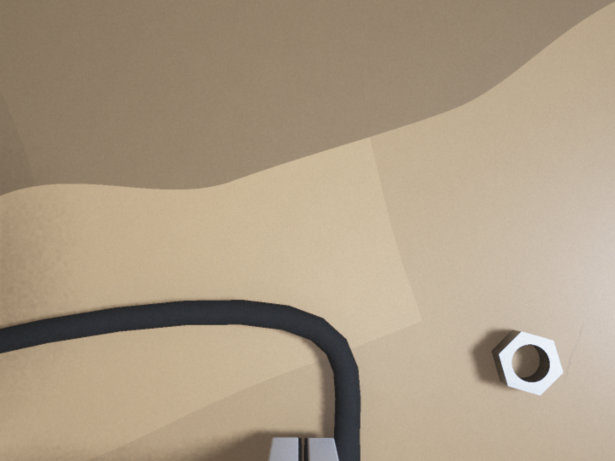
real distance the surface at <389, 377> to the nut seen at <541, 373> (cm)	3.5
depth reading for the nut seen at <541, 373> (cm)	12.7
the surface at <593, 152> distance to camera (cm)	13.6
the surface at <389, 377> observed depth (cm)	13.3
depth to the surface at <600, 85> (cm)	13.8
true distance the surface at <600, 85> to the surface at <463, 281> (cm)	6.1
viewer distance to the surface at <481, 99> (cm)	13.9
